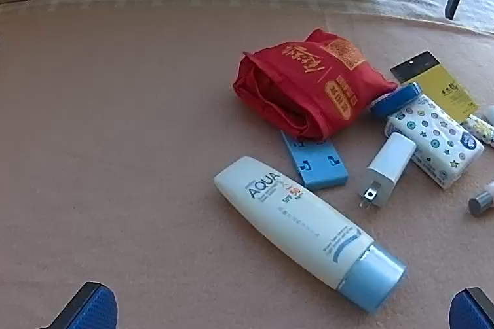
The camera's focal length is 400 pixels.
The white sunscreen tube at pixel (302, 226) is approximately 4.4 cm in width.
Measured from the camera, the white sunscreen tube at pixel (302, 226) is 25.8 cm away.
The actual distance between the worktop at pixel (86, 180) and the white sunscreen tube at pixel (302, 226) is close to 17.3 cm.
